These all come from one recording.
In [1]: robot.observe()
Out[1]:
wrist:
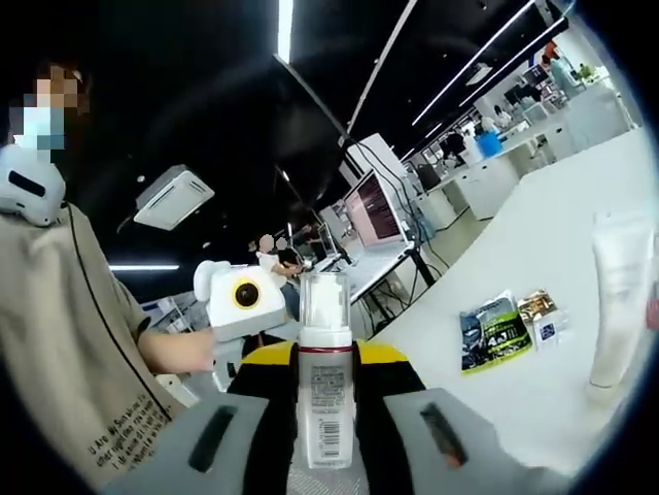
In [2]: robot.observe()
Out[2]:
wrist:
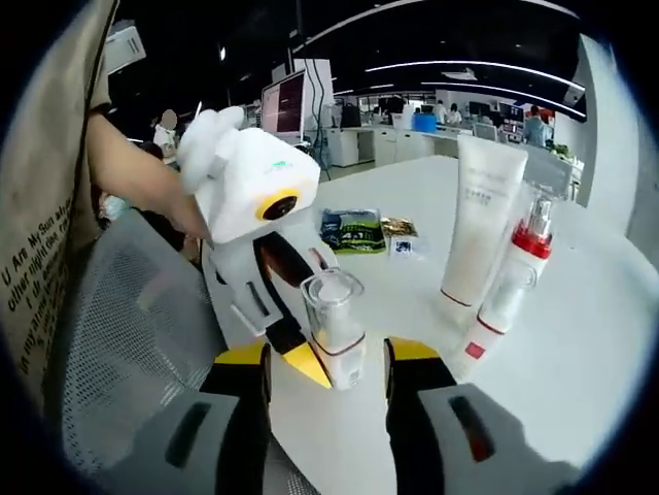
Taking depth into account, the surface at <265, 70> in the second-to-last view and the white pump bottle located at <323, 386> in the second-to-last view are 2.38 m apart.
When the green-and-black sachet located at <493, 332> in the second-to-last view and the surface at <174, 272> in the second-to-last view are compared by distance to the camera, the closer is the green-and-black sachet located at <493, 332> in the second-to-last view.
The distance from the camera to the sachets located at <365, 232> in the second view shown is 0.38 m.
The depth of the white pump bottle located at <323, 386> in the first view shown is 0.09 m.
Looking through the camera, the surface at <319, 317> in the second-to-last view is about 0.11 m away.
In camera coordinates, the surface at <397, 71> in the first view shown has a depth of 2.52 m.
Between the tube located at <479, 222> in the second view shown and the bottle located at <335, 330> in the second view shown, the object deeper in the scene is the tube.
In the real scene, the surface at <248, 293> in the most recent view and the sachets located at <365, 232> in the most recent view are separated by 0.27 m, point to point.
